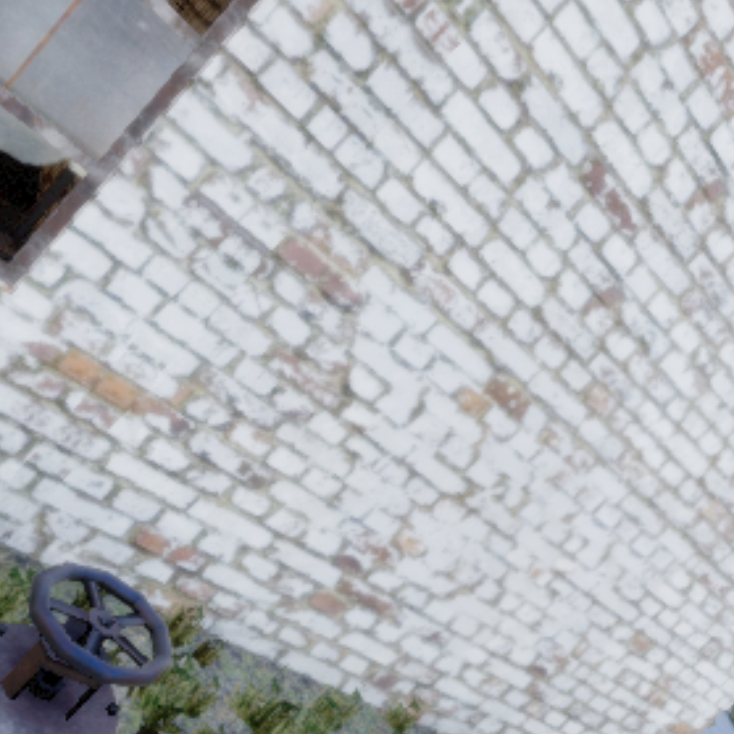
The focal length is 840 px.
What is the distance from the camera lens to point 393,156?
6.39 m

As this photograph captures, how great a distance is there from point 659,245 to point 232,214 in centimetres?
365

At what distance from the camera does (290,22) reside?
5852mm

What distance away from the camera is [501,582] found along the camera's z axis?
341 inches

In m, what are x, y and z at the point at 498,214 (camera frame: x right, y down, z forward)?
(1.09, -1.19, 6.80)

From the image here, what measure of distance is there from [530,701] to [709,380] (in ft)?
14.7

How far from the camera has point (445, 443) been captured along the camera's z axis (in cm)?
766

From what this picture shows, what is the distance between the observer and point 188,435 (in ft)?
22.9

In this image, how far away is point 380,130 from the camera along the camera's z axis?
20.6 ft

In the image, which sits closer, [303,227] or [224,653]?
[303,227]

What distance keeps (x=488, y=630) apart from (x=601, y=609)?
4.72 ft

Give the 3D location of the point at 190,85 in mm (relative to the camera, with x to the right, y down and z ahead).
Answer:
(-1078, -1782, 5897)

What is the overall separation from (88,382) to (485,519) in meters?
3.84

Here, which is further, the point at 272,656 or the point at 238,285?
the point at 272,656

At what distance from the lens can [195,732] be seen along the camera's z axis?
6.58 m

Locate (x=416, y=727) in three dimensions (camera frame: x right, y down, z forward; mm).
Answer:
(593, 4116, 9228)

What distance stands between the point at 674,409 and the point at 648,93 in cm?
314

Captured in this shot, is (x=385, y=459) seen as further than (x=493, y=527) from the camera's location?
No

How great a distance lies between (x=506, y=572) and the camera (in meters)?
8.60

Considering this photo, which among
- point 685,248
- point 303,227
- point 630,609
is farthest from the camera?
point 630,609

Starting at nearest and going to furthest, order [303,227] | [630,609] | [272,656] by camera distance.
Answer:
[303,227]
[272,656]
[630,609]

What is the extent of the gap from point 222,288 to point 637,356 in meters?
3.87

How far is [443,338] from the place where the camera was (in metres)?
7.17
